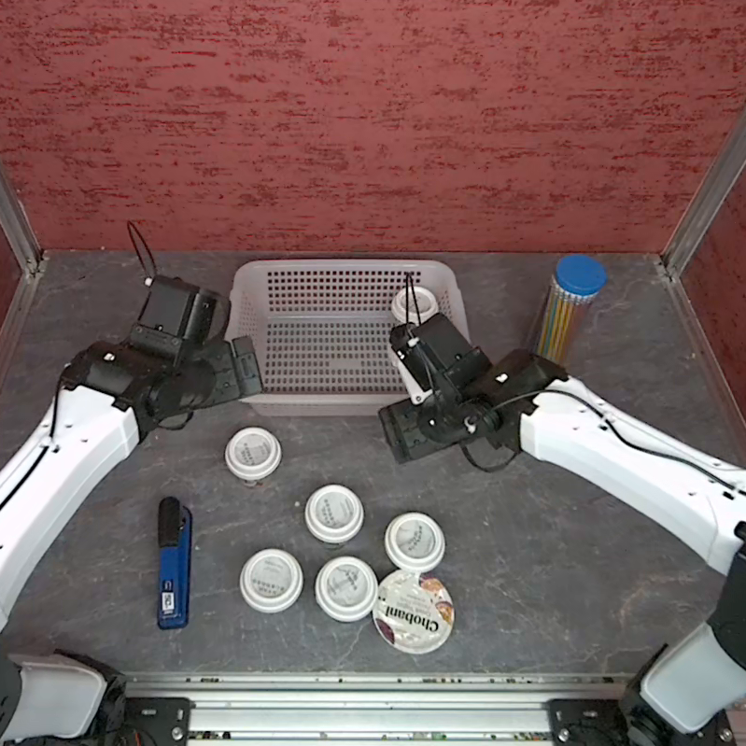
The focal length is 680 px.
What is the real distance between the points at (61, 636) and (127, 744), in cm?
15.6
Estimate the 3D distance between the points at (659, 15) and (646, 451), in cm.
70.8
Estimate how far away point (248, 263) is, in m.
1.07
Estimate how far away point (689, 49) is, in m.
0.96
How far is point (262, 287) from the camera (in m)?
1.09
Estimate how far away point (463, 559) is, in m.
0.89
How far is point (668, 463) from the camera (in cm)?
49.5
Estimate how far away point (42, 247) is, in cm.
126.2
